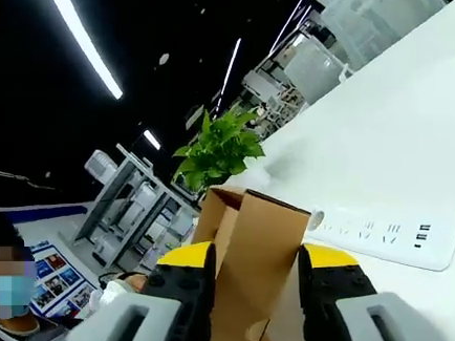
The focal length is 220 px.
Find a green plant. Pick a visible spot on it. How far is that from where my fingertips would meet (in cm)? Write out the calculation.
Where the fingertips would meet: at (266, 236), depth ≈ 12.8 cm
Green plant: at (214, 157), depth ≈ 70.8 cm
Ahead = object depth - fingertip depth = 70.8 - 12.8 = 58.0 cm
Right of the fingertips ≈ -12.1 cm
Down from the fingertips ≈ -1.7 cm
Straight-line distance = sqrt(ahead^2 + right^2 + down^2) = sqrt(58.0^2 + (-12.1)^2 + (-1.7)^2) = 59.3 cm
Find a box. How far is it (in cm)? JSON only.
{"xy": [256, 230], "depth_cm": 10.4}
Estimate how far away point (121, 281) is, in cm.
30.3
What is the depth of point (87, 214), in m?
2.155
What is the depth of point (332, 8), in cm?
70.9
